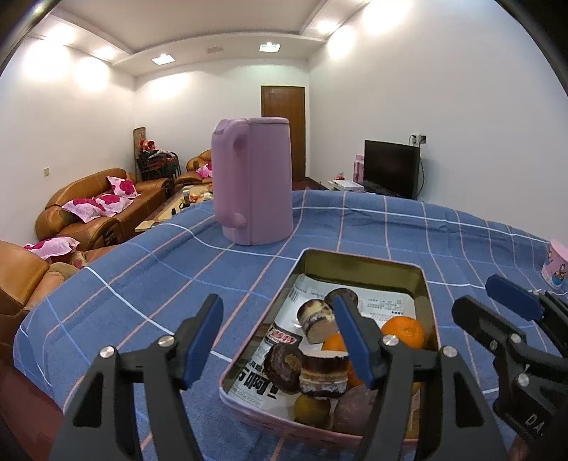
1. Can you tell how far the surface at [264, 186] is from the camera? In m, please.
approximately 0.34 m
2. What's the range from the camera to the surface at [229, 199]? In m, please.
approximately 0.29 m
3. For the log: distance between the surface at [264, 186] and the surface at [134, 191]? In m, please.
approximately 2.90 m
